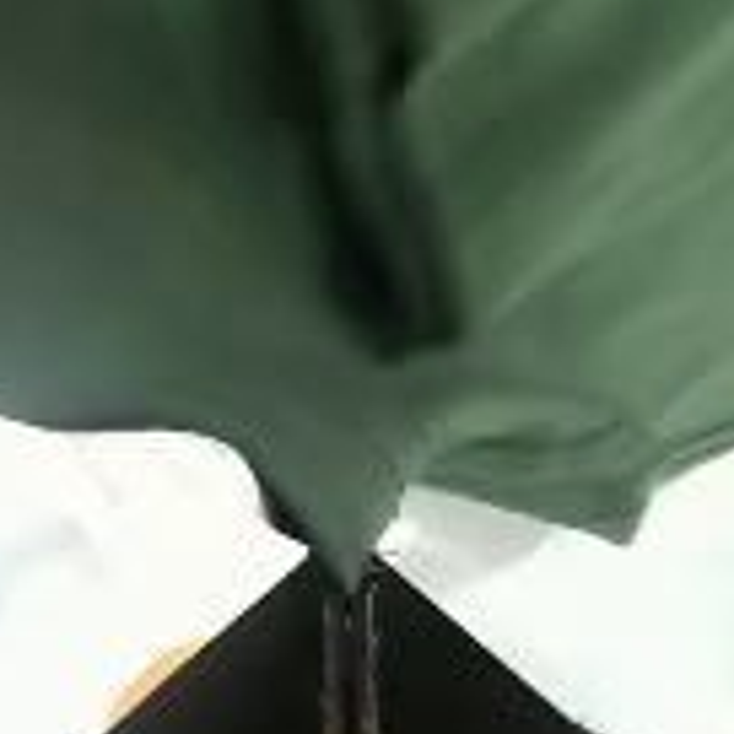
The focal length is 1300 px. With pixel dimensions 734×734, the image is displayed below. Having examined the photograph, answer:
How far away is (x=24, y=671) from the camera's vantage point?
223 mm

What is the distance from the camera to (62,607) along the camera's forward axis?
221mm

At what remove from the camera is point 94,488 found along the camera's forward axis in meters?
0.214

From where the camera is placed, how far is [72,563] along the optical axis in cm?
21.8

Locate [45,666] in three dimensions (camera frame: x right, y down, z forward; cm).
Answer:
(-5.6, 5.2, 22.5)

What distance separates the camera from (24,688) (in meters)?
0.225

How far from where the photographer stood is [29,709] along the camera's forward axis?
22.8 centimetres

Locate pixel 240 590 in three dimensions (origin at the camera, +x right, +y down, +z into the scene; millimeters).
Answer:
(-24, 43, 248)

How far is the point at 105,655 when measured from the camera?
0.768ft

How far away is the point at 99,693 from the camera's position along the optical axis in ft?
0.780

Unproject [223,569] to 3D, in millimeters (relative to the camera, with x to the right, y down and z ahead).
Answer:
(-27, 38, 243)

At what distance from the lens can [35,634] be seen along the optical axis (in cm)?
22.0
